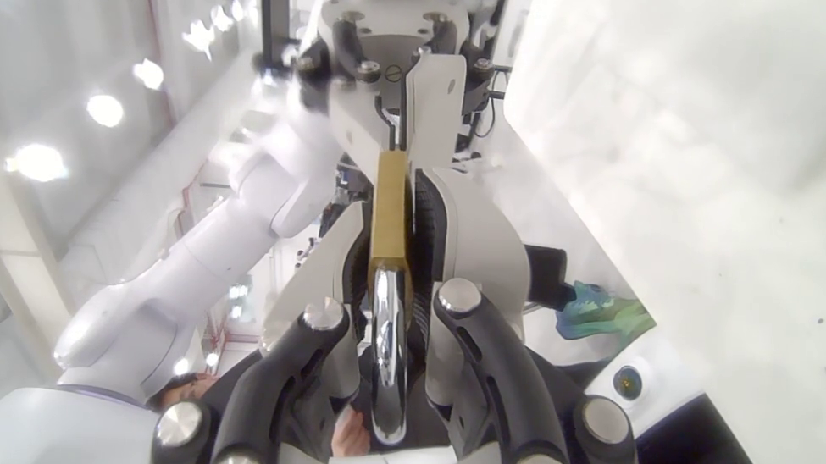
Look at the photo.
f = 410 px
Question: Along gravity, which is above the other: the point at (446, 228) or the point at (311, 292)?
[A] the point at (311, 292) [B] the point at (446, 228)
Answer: A

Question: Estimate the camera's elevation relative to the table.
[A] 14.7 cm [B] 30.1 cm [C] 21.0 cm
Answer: C

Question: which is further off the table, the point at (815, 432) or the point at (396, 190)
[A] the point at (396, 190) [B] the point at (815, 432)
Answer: A

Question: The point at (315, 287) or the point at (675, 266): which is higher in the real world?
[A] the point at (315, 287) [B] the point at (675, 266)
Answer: A

